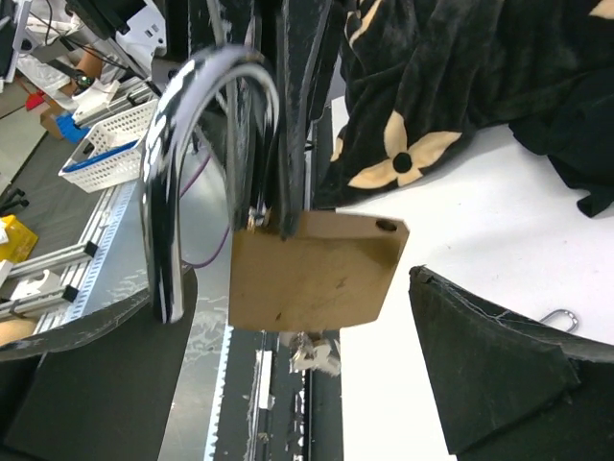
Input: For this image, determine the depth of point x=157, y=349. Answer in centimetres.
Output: About 11.0cm.
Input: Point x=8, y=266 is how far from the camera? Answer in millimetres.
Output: About 867mm.
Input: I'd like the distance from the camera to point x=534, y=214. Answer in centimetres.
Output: About 44.3cm.
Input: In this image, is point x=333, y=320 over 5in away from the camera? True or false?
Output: True.
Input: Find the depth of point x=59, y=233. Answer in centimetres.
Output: About 271.1cm.
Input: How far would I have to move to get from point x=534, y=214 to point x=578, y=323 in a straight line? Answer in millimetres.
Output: About 137mm.
